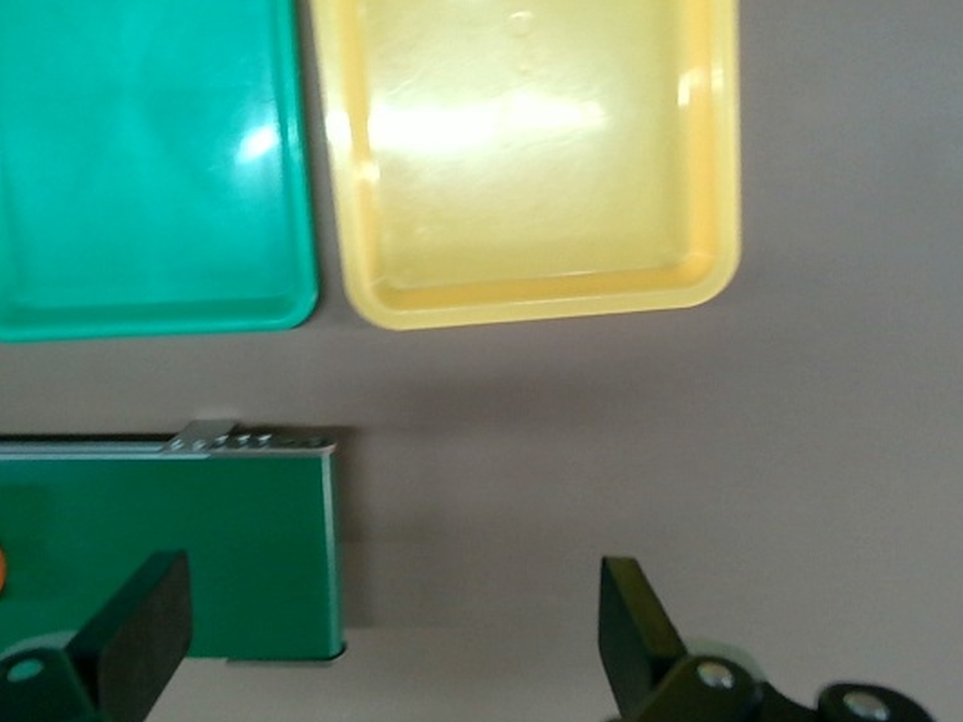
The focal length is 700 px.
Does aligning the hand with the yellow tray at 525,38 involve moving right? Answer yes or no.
Yes.

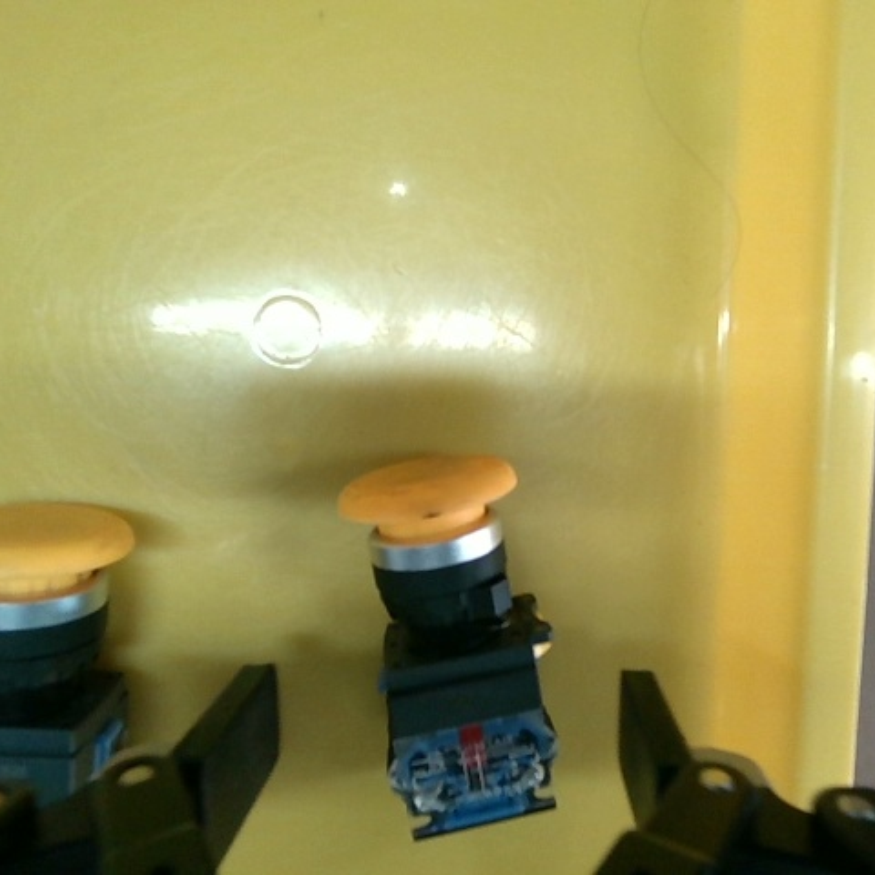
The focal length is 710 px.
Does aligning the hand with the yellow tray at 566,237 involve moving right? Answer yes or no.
Yes.

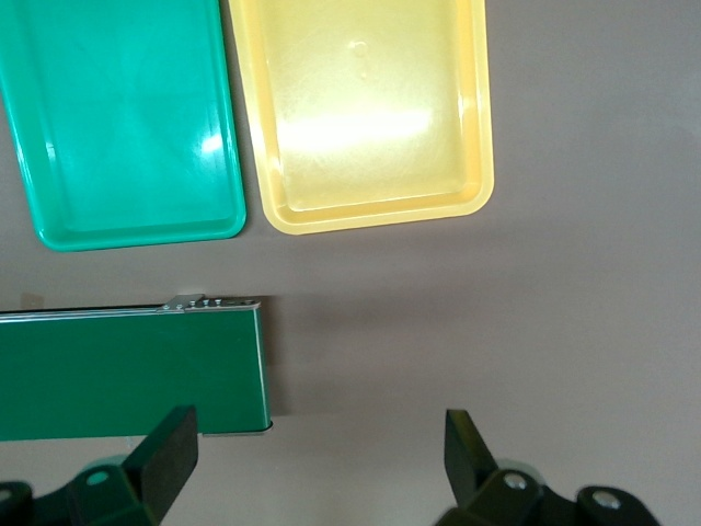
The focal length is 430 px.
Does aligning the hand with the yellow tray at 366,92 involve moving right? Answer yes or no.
Yes.

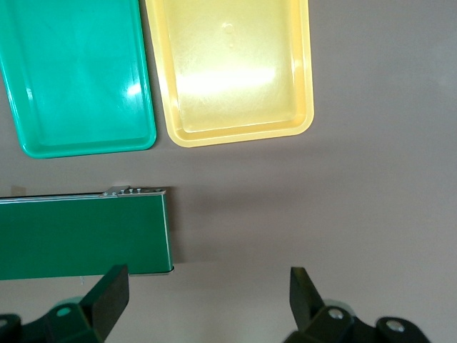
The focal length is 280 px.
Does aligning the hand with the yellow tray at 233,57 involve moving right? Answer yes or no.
Yes.

